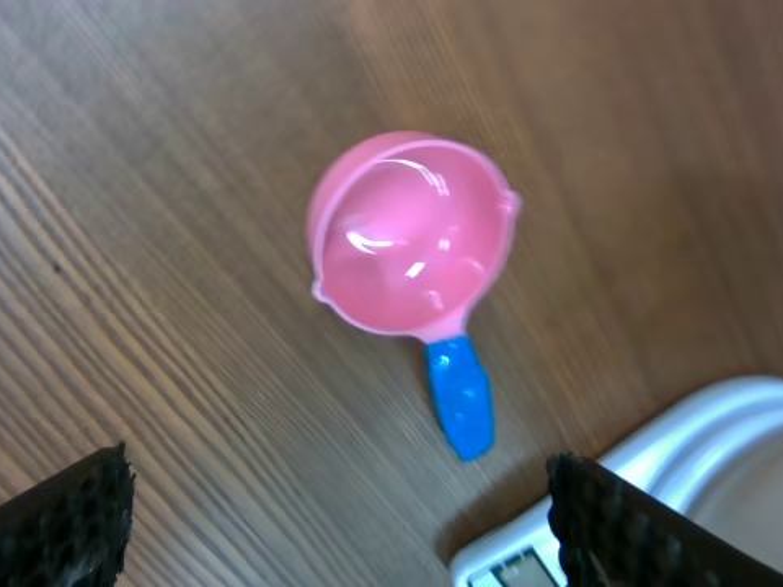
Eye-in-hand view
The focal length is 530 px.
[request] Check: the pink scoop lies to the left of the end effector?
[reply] Nope
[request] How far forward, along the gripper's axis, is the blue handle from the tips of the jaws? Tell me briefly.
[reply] About 11.4 cm, forward only.
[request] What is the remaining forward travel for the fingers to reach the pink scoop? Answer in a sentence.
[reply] It's 13.3 cm.
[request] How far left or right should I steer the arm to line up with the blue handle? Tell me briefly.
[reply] Should be 4.7 cm right.
